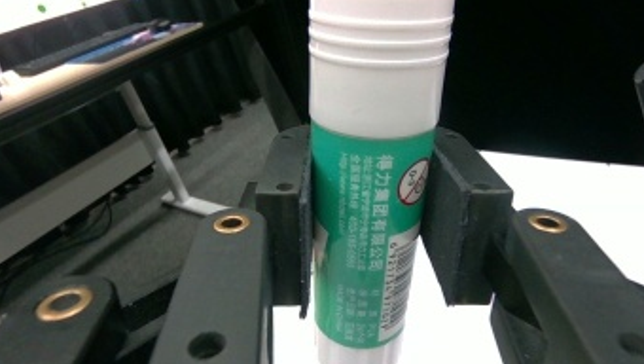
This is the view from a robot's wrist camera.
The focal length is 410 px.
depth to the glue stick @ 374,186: 8.9 centimetres
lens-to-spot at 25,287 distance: 161.1 centimetres
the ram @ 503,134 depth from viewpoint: not in frame
